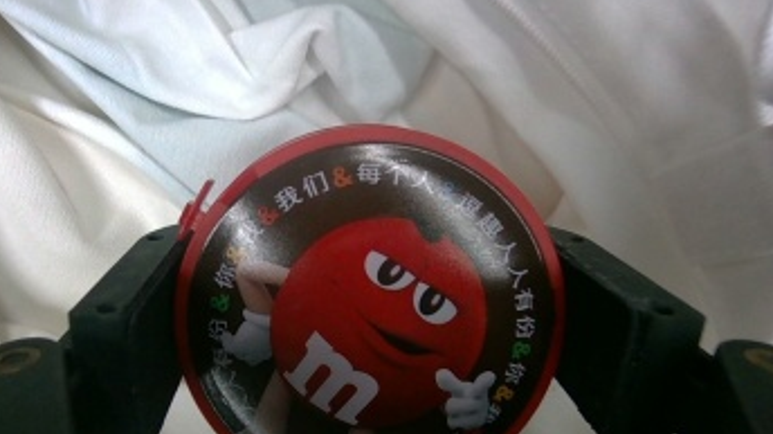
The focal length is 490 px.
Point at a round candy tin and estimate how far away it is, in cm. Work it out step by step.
Position in the image: (367, 304)
Endpoints: (178, 308), (560, 308)
Size in the image = 560 - 178 = 382 px
True size ~ 5.4 cm
Distance from the camera = focal length * true size / size in the image = 490 * 5.4 / 382 = 6.9 cm
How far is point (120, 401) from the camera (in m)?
0.063
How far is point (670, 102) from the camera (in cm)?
10.9
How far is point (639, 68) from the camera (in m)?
0.113
